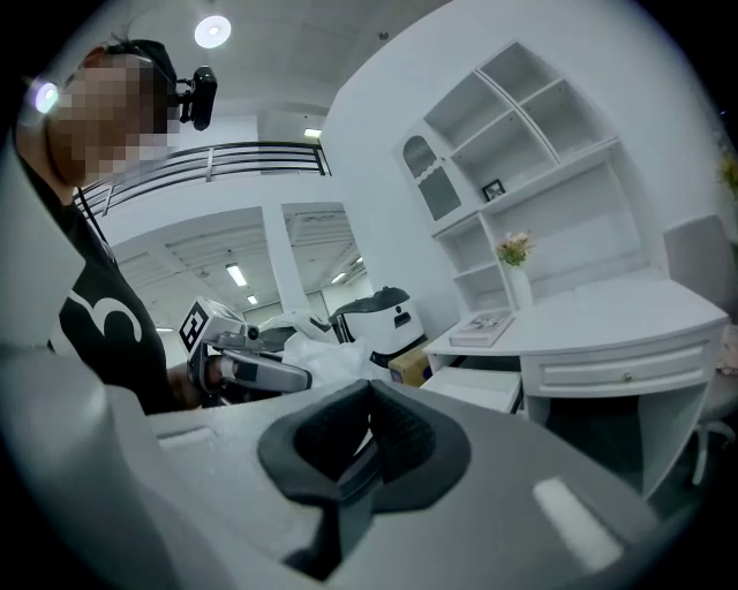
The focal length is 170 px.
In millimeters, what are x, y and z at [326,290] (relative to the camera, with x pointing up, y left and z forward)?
(24, 1091, 4274)

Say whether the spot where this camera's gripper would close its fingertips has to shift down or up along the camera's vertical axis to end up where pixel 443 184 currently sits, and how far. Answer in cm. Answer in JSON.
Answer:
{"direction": "up", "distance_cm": 62.7}

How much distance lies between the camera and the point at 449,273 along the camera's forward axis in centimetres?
95.3

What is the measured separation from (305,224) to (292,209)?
0.783m

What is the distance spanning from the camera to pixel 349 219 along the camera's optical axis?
82.35 inches

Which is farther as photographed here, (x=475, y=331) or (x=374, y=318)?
(x=374, y=318)

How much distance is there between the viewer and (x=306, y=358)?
176 millimetres

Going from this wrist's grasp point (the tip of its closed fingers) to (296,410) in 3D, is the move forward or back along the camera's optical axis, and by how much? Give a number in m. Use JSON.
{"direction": "back", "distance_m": 0.043}

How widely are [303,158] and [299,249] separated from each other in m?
1.703

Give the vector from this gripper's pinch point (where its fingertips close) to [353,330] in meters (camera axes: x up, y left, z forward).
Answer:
(-0.217, 0.114, 1.102)

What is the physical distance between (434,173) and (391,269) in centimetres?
99.5

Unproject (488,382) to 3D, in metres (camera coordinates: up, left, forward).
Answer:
(-0.349, -0.456, 0.555)

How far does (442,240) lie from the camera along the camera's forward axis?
964 millimetres

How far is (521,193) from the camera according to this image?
1.933ft

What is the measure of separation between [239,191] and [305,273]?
242.2 centimetres

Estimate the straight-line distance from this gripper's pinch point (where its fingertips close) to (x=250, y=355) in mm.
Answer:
161

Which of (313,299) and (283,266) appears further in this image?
(313,299)

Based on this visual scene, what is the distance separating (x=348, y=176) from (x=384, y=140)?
697 millimetres

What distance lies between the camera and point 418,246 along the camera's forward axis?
1384 millimetres

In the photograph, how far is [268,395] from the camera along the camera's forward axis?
169 mm

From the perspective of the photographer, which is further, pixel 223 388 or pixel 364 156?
pixel 364 156

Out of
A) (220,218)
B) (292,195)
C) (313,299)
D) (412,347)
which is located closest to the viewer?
(412,347)

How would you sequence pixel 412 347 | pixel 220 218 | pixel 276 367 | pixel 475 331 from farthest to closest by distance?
pixel 220 218 → pixel 412 347 → pixel 475 331 → pixel 276 367

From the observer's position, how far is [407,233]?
4.697ft

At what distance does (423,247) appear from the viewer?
1.344 m

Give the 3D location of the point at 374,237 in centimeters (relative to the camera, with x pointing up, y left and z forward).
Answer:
(57.4, -3.8, 180.1)

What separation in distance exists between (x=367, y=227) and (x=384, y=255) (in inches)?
15.65
